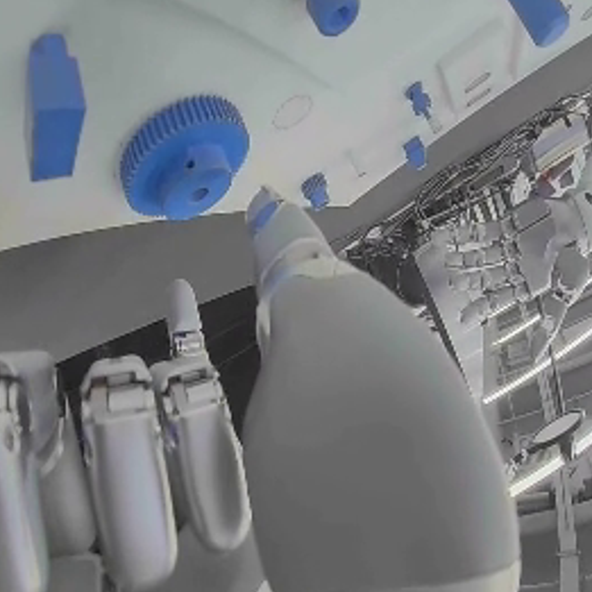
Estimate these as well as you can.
Given the gear at [182, 155] and the block at [55, 105], return the one farther from the camera. gear
Guess how far pixel [500, 89] is from the lens. Answer in cm. 24.7
From this vantage point, how far off is pixel [212, 37]? Answer in cm. 8.7
Measure how much further back pixel [230, 130] is relative to pixel [225, 57]. Answer in cm. 2.4
In the actual world, the block at [55, 105] is how far from the gear at [182, 155]? Answer in cm. 6.5
